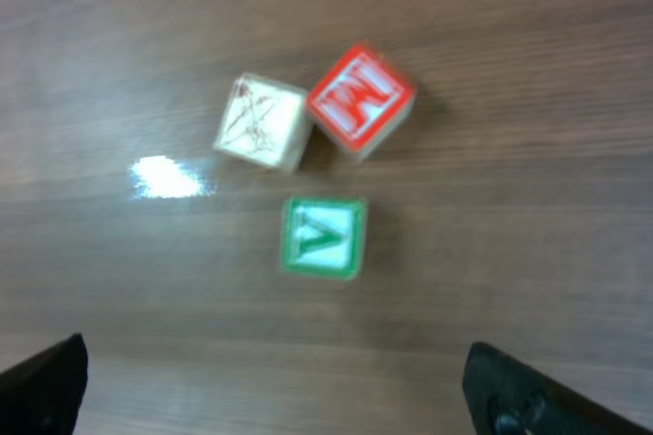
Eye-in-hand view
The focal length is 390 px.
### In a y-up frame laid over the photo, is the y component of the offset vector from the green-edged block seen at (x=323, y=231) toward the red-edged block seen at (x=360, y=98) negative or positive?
positive

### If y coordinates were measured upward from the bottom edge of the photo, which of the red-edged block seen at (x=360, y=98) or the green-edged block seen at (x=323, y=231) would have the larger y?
the red-edged block

